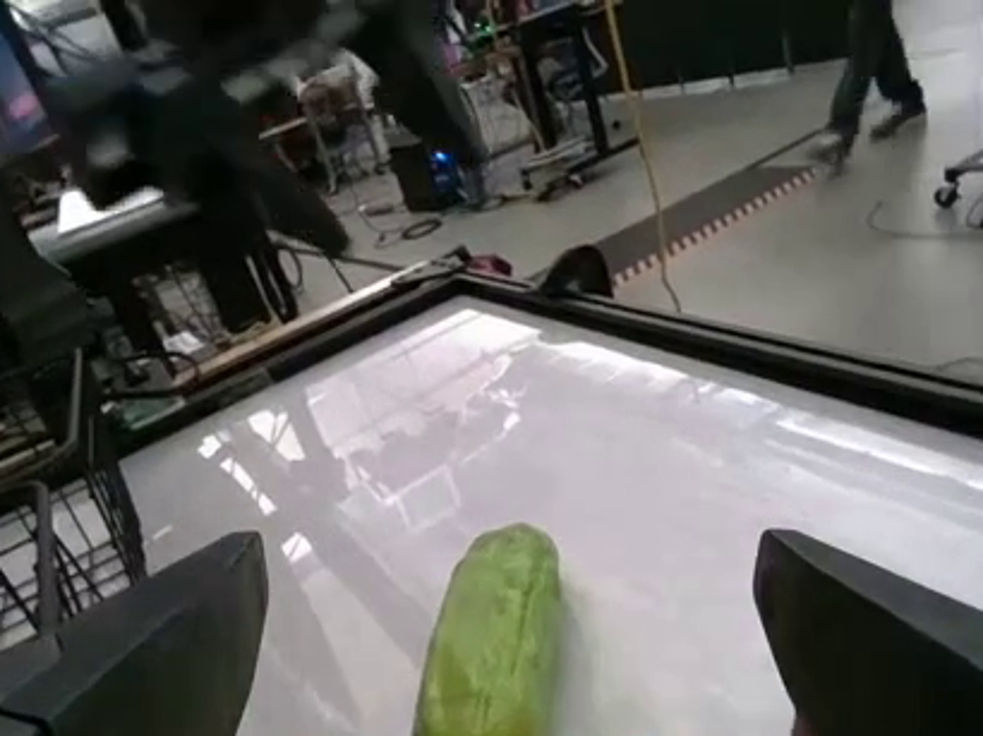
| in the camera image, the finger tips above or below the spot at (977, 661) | above |
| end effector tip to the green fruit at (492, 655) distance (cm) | 16.4 |
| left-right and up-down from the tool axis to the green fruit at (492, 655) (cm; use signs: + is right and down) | (0.7, 10.6) |
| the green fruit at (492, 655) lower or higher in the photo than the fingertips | lower |
